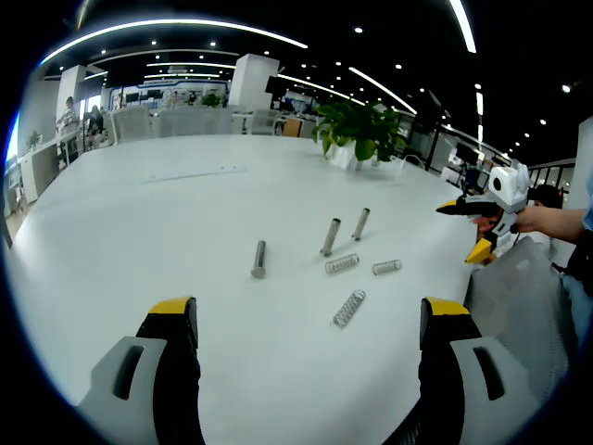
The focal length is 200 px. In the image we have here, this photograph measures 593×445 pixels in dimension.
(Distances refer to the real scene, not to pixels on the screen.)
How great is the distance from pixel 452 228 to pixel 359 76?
5914mm

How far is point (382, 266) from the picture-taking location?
260 mm

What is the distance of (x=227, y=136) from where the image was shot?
0.943 metres

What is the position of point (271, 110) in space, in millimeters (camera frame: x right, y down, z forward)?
(-580, -1818, 3009)

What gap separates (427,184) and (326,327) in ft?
3.517

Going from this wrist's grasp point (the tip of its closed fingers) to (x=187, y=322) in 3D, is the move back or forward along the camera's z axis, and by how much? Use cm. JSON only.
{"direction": "back", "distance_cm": 4.4}

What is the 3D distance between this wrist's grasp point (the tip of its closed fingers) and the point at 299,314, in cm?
8.2

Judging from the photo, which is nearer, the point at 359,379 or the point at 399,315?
the point at 359,379

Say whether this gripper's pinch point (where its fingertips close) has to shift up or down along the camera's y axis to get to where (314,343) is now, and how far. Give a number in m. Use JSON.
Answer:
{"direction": "down", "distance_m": 0.062}

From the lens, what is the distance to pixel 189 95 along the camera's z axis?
13.844 ft

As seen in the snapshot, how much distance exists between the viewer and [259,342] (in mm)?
148

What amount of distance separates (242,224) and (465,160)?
5902 millimetres

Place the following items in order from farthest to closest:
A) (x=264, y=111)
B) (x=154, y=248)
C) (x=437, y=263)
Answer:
(x=264, y=111), (x=437, y=263), (x=154, y=248)

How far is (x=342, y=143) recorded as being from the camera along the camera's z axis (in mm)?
701

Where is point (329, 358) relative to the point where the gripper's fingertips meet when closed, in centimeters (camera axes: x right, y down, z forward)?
(1.9, 7.2, 3.0)

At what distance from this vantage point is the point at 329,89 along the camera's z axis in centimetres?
538.8

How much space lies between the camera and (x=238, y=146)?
0.767 metres

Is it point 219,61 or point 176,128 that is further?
point 219,61

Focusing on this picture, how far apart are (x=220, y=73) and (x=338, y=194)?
20.902 feet

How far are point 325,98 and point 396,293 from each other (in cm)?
668.5

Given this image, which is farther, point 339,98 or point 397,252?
point 339,98

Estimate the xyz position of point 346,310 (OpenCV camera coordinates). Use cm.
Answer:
(4.6, 10.4, 19.5)

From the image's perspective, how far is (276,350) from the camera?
144 mm

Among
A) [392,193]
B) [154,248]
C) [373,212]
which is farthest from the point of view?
[392,193]

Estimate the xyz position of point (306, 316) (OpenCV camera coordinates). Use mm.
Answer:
(2, 104, 184)

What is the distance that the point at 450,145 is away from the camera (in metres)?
4.328

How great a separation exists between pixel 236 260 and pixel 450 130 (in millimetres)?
6488
